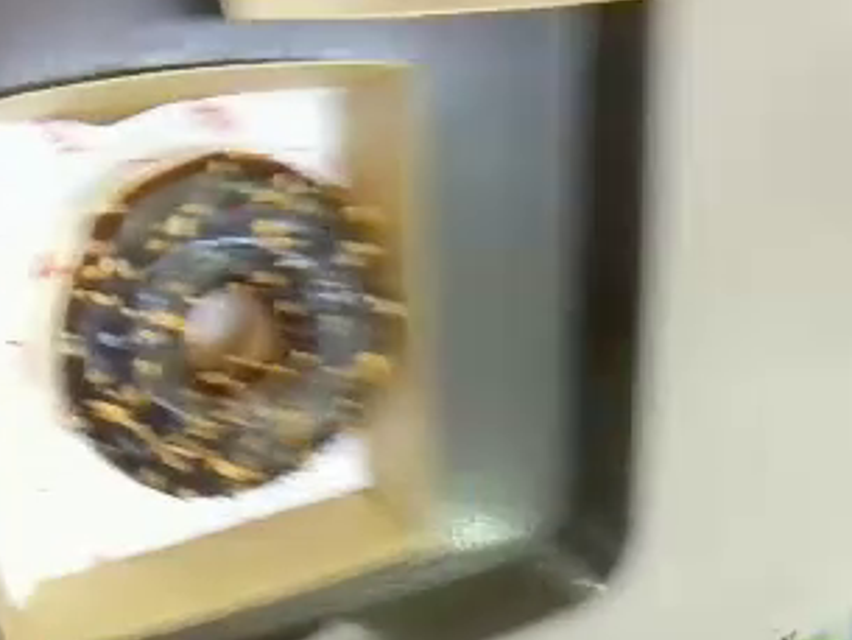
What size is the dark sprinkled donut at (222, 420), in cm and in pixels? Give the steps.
Real size ≈ 8.6 cm
Edges: (178, 167), (269, 478)
Apparent size = √((269 − 178)² + (478 − 167)²) = 324 px
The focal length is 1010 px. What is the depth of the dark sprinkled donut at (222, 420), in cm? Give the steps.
Distance from the camera = focal length × real size ÷ apparent size = 1010 × 8.6 ÷ 324 = 26.8 cm
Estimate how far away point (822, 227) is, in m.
0.439
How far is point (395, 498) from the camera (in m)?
0.313
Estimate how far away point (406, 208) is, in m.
0.277
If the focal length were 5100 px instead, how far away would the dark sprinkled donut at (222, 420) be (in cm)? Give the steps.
Distance from the camera = focal length × real size ÷ apparent size = 5100 × 8.6 ÷ 324 = 135.4 cm
